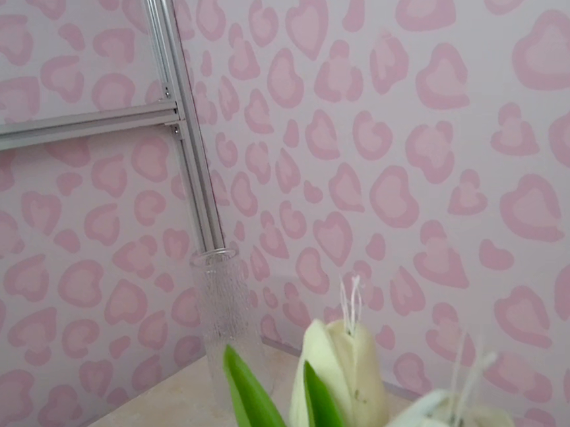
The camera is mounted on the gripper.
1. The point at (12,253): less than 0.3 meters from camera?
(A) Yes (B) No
B
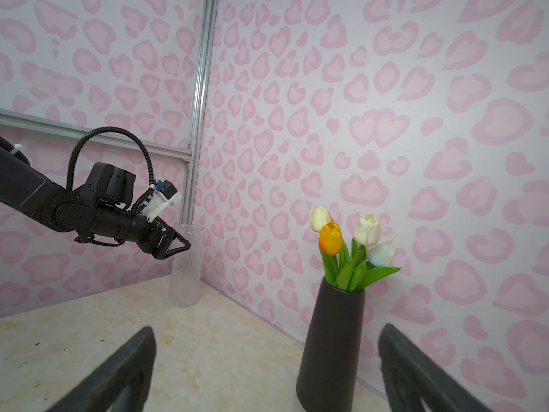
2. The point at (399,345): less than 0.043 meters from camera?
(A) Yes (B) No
B
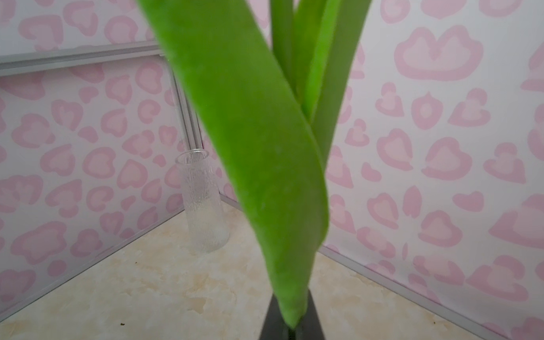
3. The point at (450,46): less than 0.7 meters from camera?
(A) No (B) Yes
B
